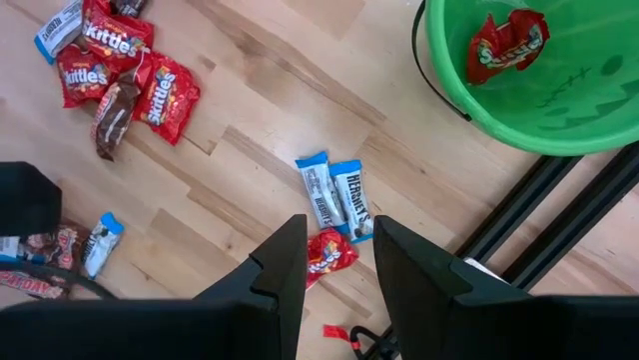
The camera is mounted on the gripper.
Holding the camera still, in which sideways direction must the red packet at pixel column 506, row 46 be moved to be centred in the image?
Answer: left
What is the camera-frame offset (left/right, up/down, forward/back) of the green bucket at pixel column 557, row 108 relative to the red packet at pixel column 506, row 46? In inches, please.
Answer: 0.7 in to the right, 2.5 in down and 1.4 in back
